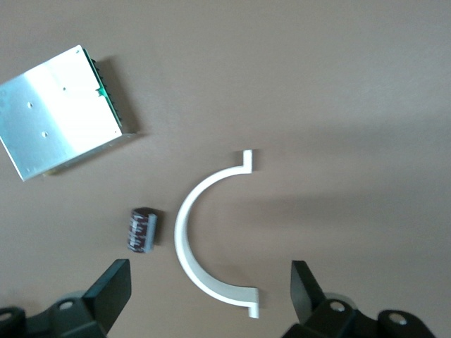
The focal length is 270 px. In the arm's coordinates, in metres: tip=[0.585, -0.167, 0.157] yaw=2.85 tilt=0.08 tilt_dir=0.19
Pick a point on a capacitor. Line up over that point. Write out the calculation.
Capacitor: pixel (141, 229)
Spot straight below the gripper: (228, 207)
Gap right in the picture ≈ -0.097 m
Gap up in the picture ≈ -0.020 m
Picture right, in the arm's axes = (cos(yaw), sin(yaw)) = (cos(2.85), sin(2.85)) = (-0.958, 0.287)
Picture up, in the arm's axes = (-sin(yaw), cos(yaw)) = (-0.287, -0.958)
Move = gap right * picture right + gap up * picture up = -0.097 * (-0.958, 0.287) + (-0.020) * (-0.287, -0.958) = (0.099, -0.009) m
Target = tip + move = (0.585, -0.167) + (0.099, -0.009) = (0.684, -0.176) m
Length of the move = sqrt(0.099^2 + (-0.009)^2) = 0.099 m
Lined up to begin with (within 0.02 m)? 0.099 >= 0.02, so no
